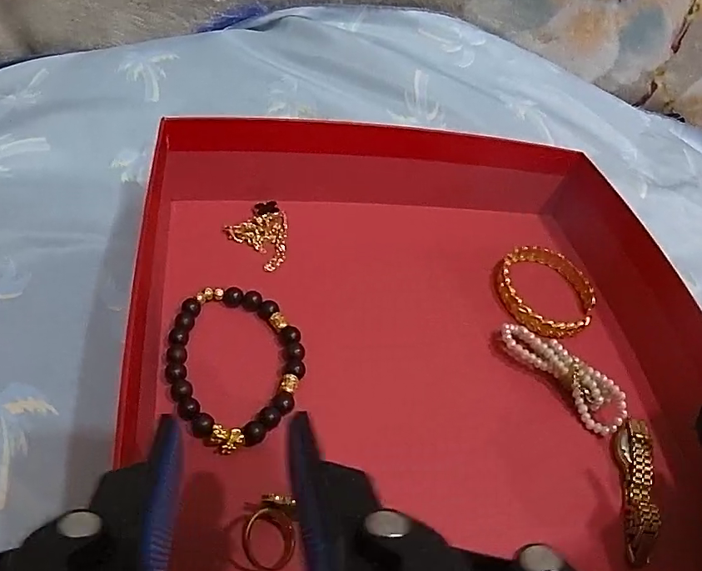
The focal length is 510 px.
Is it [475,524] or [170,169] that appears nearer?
[475,524]

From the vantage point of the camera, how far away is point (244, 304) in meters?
0.206

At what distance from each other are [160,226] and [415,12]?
0.260 meters

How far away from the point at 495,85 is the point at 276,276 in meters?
0.222

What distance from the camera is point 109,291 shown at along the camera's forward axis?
0.201 metres

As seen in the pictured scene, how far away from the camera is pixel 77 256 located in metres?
0.209

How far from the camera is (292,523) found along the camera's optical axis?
0.151m

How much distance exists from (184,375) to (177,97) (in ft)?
0.640

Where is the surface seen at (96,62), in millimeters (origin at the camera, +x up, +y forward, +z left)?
(157, 298, 168)

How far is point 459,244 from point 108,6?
290 mm

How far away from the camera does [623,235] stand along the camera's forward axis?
0.825 ft

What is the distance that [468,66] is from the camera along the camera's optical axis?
33.7 cm

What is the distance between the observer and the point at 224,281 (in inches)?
8.52

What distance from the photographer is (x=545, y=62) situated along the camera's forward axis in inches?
14.04

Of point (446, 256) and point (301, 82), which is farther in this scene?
point (301, 82)

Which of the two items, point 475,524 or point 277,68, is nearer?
point 475,524

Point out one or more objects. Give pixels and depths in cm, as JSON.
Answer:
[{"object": "red tray", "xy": [399, 138], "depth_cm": 25.0}]

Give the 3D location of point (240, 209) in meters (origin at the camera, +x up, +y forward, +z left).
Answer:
(0.038, 0.251, 0.055)
